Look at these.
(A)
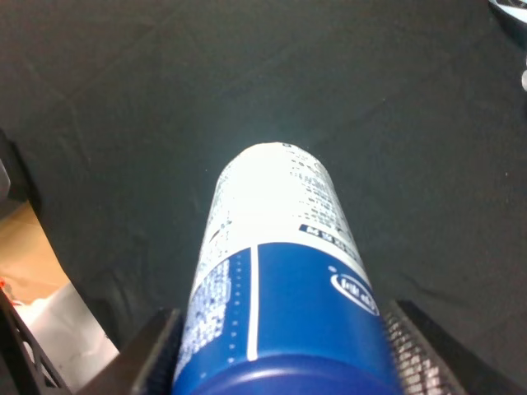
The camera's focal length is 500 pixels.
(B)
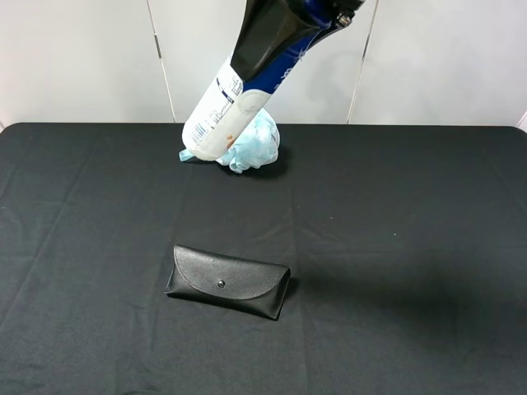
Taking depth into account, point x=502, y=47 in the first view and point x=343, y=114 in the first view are 0.138 meters apart.
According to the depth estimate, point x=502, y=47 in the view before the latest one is 0.414 meters from the camera.
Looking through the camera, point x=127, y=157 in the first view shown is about 0.486 meters away.
